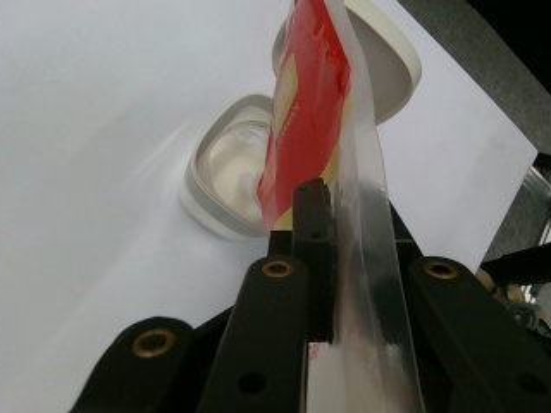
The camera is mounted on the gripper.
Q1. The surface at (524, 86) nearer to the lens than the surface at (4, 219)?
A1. Nope.

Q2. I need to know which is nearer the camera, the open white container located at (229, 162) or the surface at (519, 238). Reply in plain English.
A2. The open white container located at (229, 162) is nearer.

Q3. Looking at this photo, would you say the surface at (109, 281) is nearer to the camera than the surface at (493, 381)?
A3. Nope.

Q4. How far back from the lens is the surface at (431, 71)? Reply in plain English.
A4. Estimated at 39.7 centimeters.

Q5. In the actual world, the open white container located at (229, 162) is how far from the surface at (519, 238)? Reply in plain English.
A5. Just about 133.2 centimeters.

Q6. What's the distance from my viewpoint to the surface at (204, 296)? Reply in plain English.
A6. 29.7 centimeters, roughly.

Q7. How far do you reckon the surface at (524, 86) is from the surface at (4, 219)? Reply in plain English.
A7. 151.7 centimeters

